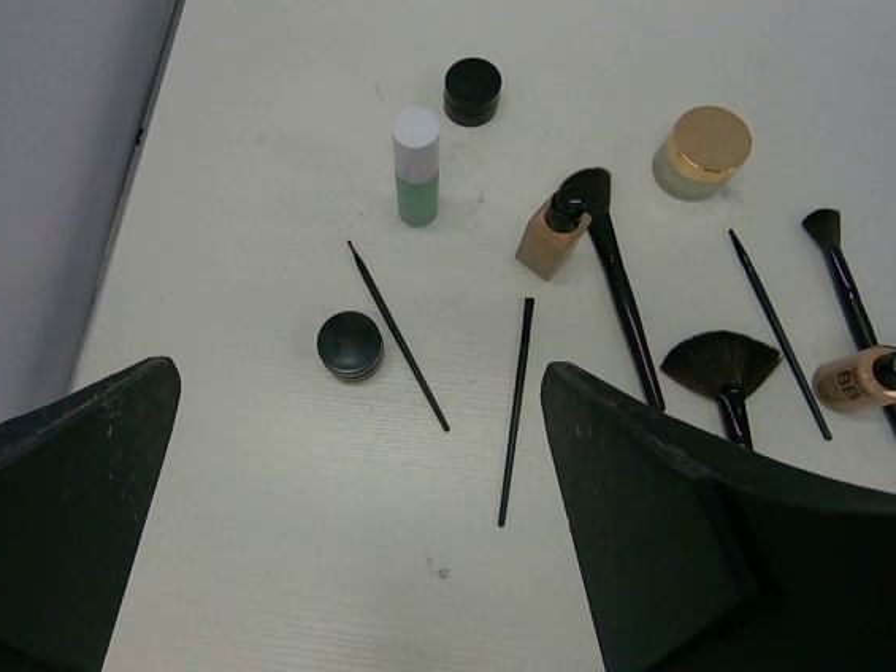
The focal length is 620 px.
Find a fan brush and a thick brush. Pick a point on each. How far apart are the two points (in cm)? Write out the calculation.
Fan brush: at (717, 366), depth ≈ 42.7 cm
Thick brush: at (624, 308), depth ≈ 44.5 cm
Difference across the image ≈ 7.1 cm
Depth difference = 44.5 − 42.7 = 1.8 cm
Straight-line distance = √(difference across the image² + depth difference²) = √(7.1² + 1.8²) = 7.3 cm
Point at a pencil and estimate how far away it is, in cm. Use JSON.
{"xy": [400, 338], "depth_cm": 45.6}
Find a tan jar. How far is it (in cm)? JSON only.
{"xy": [703, 152], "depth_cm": 43.9}
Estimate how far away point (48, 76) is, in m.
0.453
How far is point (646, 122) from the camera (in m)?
0.501
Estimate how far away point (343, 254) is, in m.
0.483
